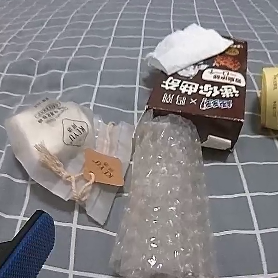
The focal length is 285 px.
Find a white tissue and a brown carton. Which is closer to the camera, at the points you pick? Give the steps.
White tissue: pixel (187, 47), depth ≈ 30.8 cm
Brown carton: pixel (203, 100), depth ≈ 26.1 cm
Depths: 26.1 < 30.8
Closer to the camera: brown carton
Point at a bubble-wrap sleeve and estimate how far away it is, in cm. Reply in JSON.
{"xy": [166, 202], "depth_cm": 20.5}
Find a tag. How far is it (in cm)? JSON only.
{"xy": [104, 169], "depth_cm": 23.2}
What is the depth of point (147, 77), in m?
0.35
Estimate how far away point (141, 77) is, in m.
0.35
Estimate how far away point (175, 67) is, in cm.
28.7
